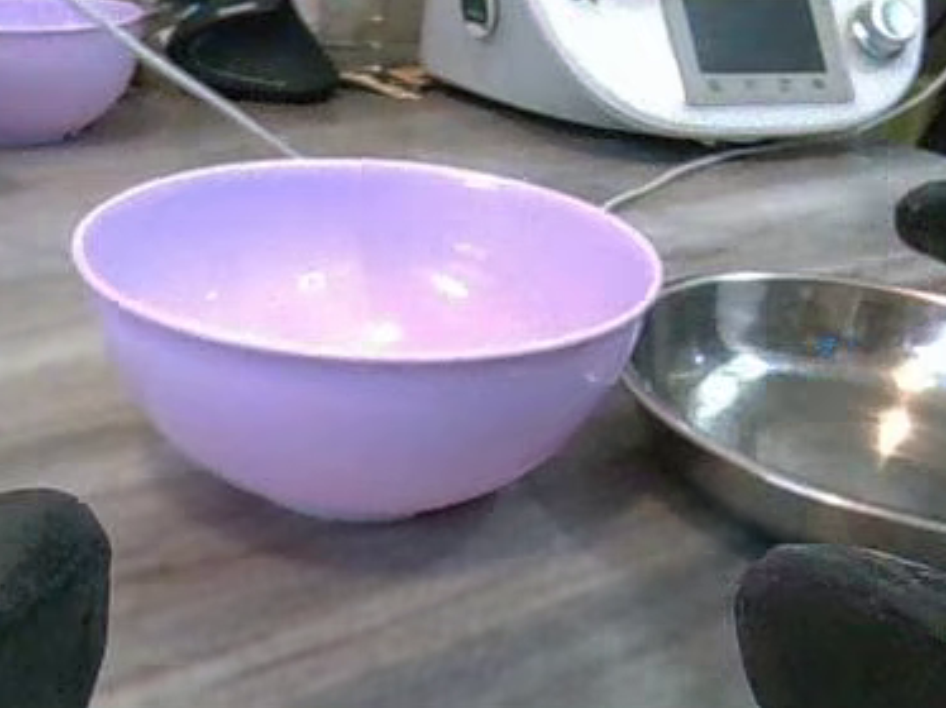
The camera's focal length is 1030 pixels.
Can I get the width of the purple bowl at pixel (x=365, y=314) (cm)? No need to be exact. It's about 11 centimetres across.
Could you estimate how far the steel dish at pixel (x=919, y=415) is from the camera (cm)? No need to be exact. The steel dish at pixel (x=919, y=415) sits about 30 centimetres away.
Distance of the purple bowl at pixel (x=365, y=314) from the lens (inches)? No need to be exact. I'd estimate 12 inches.
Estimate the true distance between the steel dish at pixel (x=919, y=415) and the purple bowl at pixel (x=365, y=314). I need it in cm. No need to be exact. Just about 17 centimetres.
